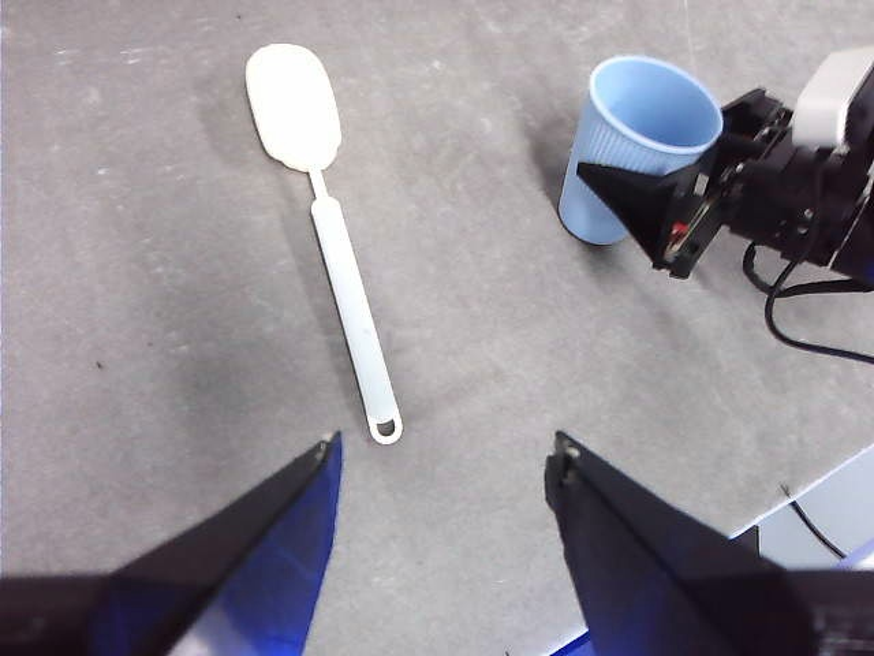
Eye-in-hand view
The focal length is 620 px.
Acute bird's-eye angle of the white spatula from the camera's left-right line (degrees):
70
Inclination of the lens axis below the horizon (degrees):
62
